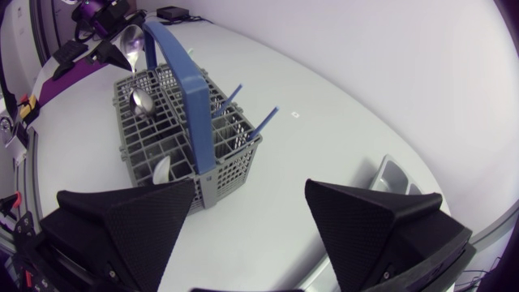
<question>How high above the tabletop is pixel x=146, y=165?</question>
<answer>112 mm</answer>
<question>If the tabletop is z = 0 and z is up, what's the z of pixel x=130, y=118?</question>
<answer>120 mm</answer>
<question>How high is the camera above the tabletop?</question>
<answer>277 mm</answer>
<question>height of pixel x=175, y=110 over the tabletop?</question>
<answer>120 mm</answer>
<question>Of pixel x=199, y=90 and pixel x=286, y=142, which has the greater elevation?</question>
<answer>Pixel x=199, y=90</answer>
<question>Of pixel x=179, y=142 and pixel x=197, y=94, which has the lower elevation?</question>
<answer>Pixel x=179, y=142</answer>
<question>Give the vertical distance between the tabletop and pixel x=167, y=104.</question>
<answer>119 mm</answer>
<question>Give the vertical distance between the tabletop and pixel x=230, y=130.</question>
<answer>113 mm</answer>
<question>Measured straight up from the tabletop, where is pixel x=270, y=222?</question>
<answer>0 mm</answer>
